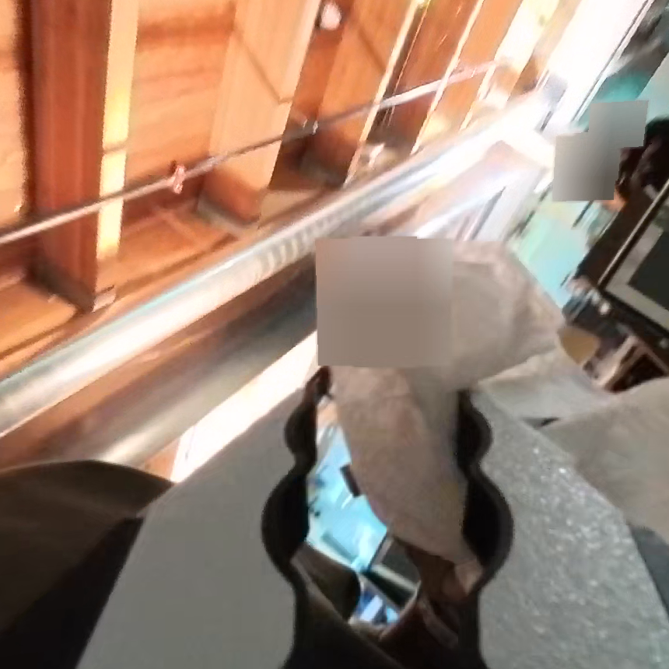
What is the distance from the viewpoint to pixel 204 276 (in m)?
3.393

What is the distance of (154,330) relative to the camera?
3148mm

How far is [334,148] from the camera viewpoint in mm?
5204

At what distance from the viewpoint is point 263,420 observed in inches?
4.58

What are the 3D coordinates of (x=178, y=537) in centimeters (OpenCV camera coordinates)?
(-2.2, 3.0, 8.8)

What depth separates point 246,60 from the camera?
383.3 centimetres

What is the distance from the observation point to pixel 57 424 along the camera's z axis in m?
3.353

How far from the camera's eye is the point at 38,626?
74 mm

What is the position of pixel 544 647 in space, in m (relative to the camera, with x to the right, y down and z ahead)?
(0.025, 0.037, 0.066)

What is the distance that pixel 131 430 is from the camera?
11.494 ft

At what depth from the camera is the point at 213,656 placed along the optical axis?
0.068m
